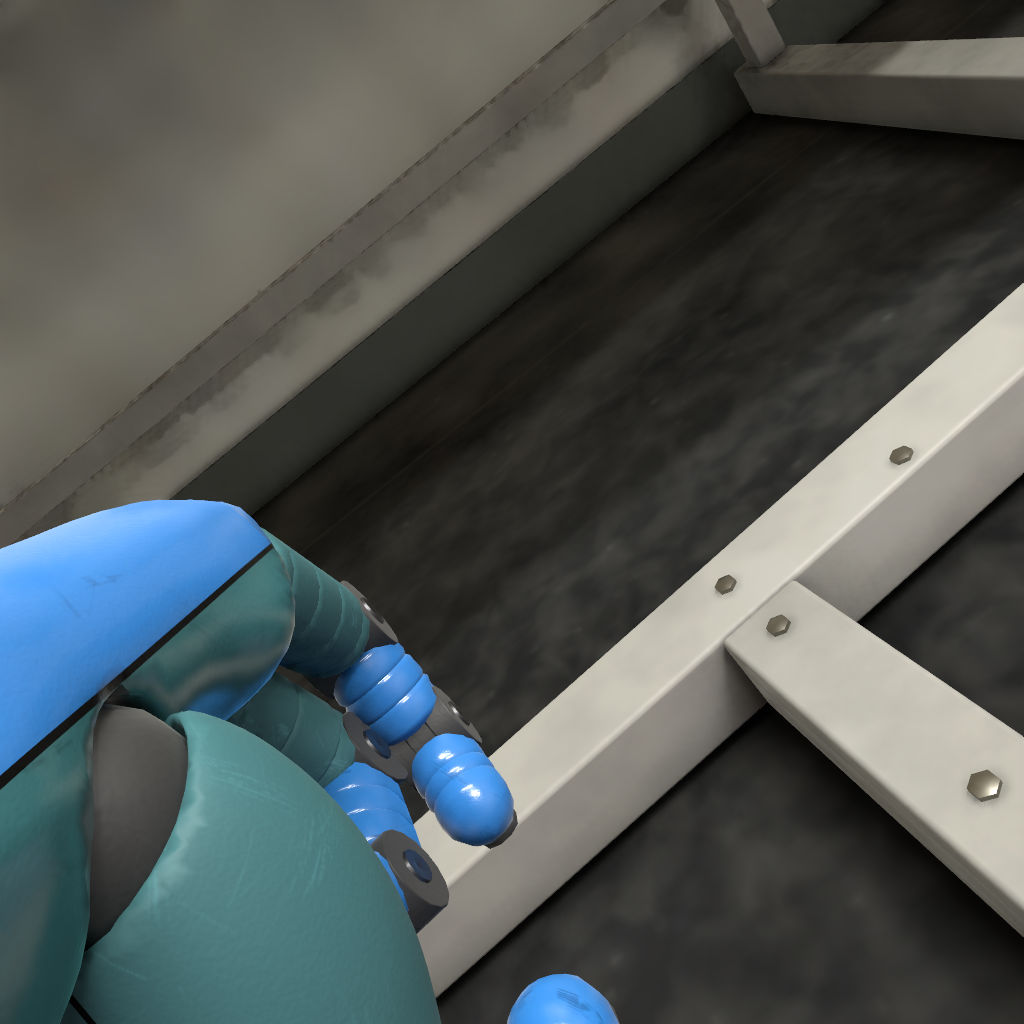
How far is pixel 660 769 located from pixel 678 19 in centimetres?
113.9

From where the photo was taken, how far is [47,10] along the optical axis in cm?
116.9

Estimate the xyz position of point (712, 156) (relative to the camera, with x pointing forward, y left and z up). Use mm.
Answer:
(1370, -287, 508)

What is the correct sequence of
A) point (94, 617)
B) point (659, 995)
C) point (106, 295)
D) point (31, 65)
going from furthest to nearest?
point (106, 295) > point (31, 65) > point (659, 995) > point (94, 617)

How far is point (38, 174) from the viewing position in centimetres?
123.9

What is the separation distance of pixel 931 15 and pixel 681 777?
112.8 centimetres

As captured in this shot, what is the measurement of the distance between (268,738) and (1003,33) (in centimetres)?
124.2

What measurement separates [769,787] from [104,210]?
1.140 meters

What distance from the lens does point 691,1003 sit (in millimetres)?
500

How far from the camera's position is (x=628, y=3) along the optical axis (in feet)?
3.928

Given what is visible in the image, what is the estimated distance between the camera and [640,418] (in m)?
0.965

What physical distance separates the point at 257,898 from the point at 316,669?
8.7cm

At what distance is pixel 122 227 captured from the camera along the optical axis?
128.7 centimetres

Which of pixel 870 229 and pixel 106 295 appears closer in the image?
pixel 870 229

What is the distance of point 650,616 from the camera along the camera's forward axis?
2.038ft

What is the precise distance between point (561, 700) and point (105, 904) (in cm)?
55.2

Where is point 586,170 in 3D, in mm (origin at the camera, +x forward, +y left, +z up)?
(1386, -108, 494)

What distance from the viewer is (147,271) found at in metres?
1.317

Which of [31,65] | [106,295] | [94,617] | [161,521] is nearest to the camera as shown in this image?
[94,617]

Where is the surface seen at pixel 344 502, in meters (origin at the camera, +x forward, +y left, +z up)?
(1.293, 0.226, 0.013)

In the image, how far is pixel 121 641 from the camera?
89mm

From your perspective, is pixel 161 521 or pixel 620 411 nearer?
pixel 161 521

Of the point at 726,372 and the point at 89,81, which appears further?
the point at 89,81
